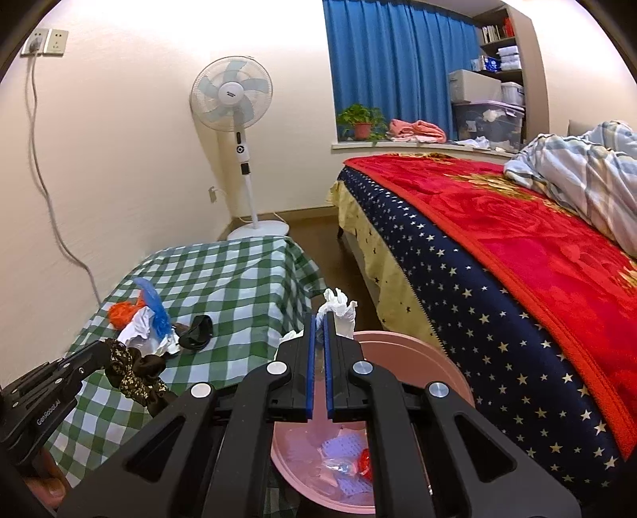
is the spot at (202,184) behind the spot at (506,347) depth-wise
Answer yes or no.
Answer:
Yes
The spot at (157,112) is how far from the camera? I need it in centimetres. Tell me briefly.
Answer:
From the viewpoint of this photo, the spot at (157,112) is 67.1 cm away.
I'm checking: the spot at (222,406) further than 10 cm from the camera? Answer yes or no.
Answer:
No
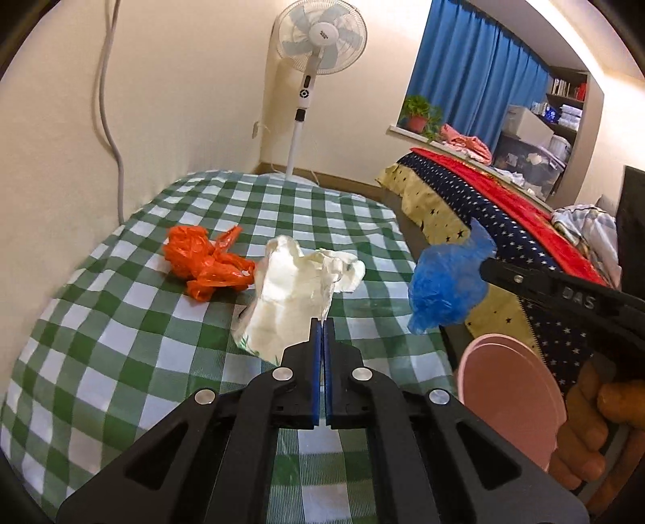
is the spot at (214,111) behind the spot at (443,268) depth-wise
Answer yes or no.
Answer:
Yes
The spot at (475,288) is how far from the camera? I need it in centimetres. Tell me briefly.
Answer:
From the viewpoint of this photo, the spot at (475,288) is 17.7 cm away.
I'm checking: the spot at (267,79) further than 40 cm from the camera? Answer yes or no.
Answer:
Yes
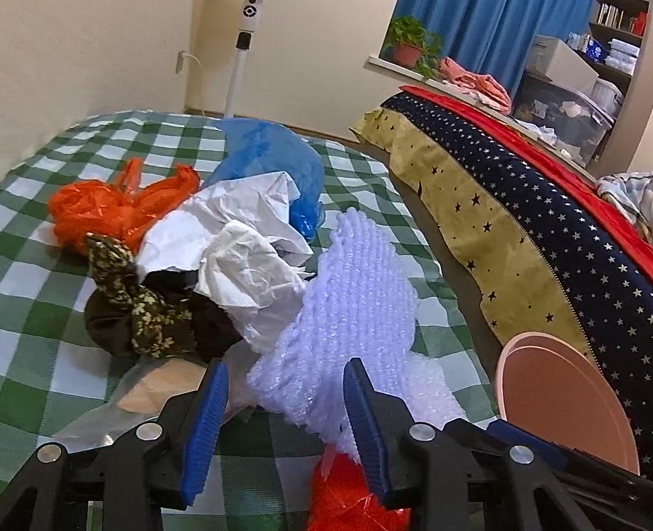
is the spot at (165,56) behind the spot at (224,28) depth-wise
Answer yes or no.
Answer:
No
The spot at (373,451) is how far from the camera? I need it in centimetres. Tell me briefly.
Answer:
From the viewpoint of this photo, the spot at (373,451) is 7.6 cm away.
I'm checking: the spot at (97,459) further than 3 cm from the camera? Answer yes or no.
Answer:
Yes
